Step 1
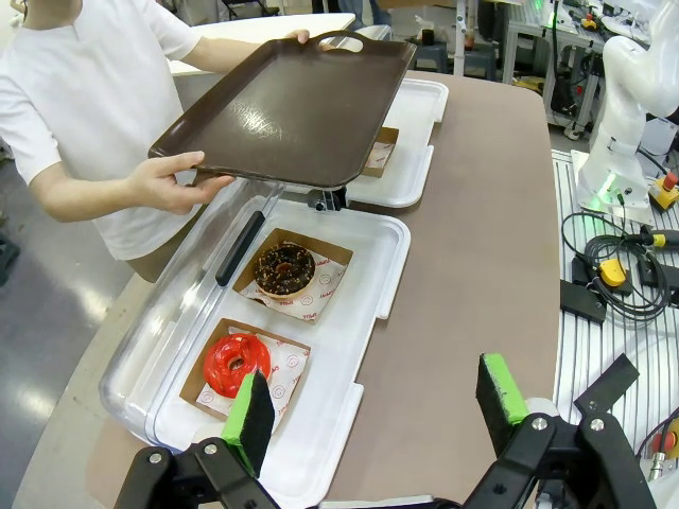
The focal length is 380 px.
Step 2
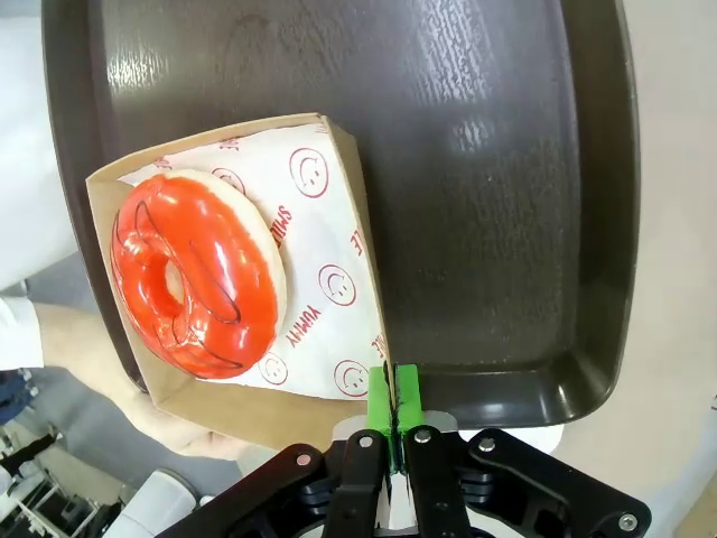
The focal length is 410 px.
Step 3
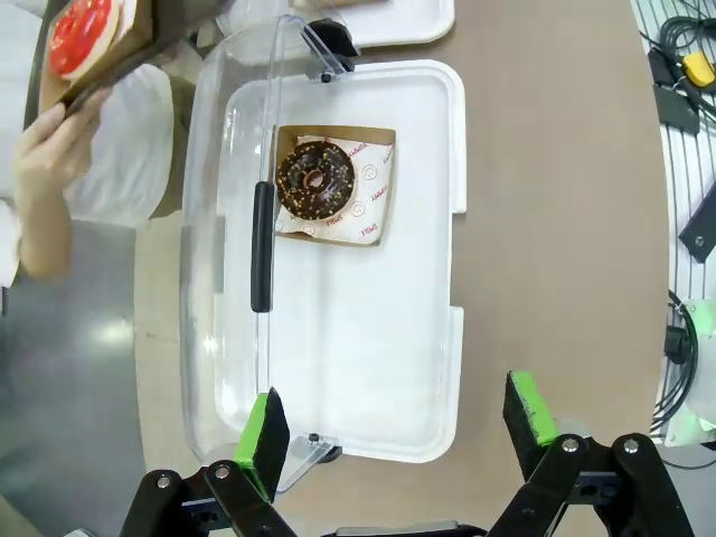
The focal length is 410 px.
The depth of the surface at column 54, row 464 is 194 centimeters.
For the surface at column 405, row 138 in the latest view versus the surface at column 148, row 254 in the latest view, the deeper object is the surface at column 148, row 254 in the latest view.
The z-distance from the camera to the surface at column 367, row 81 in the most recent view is 44 centimeters.
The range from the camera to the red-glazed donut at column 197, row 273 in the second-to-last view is 13 centimeters.
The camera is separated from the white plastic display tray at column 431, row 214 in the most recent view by 44 centimeters.
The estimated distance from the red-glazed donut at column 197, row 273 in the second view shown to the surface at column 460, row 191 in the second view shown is 14 centimeters.
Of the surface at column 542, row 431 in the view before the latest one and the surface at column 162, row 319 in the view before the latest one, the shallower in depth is the surface at column 162, row 319 in the view before the latest one.
